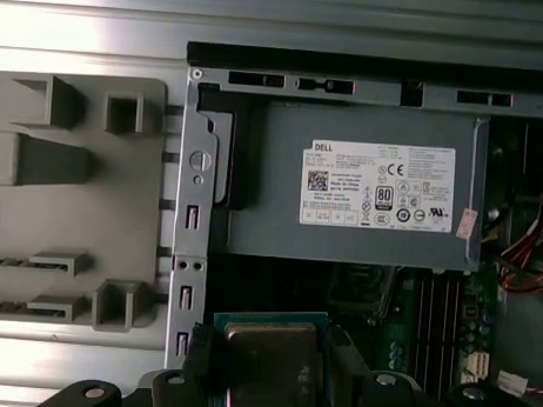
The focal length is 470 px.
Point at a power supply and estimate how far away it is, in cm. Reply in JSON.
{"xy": [367, 191], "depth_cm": 23.5}
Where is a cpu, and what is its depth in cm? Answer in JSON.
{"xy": [272, 372], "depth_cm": 14.8}
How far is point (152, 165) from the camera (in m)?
0.387
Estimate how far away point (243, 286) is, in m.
0.374
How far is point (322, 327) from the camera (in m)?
0.151
